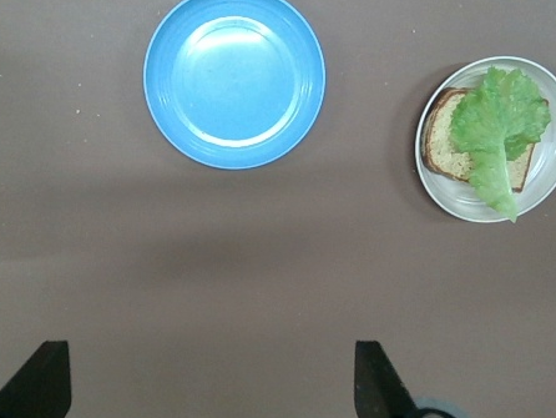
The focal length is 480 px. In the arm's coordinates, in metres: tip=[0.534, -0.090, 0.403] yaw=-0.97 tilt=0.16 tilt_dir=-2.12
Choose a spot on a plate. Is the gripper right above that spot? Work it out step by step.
Plate: pixel (233, 68)
Where the gripper would land: (212, 142)
Error right in the picture: about 0.027 m
Error up in the picture: about 0.083 m
Picture right, in the arm's axes = (cos(yaw), sin(yaw)) = (cos(-0.97), sin(-0.97)) = (0.565, -0.825)
Picture up, in the arm's axes = (-sin(yaw), cos(yaw)) = (0.825, 0.565)
Move = error right * picture right + error up * picture up = 0.027 * (0.565, -0.825) + 0.083 * (0.825, 0.565) = (0.084, 0.025) m
New position = tip + move = (0.534, -0.090) + (0.084, 0.025) = (0.618, -0.065) m
Length of the move = sqrt(0.084^2 + 0.025^2) = 0.088 m
Lined up (within 0.02 m)? 0.088 >= 0.02, so no
